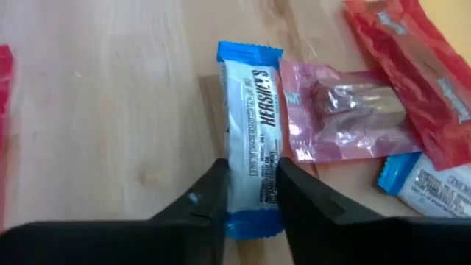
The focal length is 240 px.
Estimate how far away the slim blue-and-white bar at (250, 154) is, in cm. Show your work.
Actual size ≈ 8.4 cm
Edges: (249, 44), (251, 238)
Apparent size = √((251 − 249)² + (238 − 44)²) = 194 px
Distance = focal length × actual size ÷ apparent size = 240 × 8.4 ÷ 194 = 10.4 cm
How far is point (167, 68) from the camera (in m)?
0.118
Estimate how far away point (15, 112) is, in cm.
10.5
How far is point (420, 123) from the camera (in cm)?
10.4
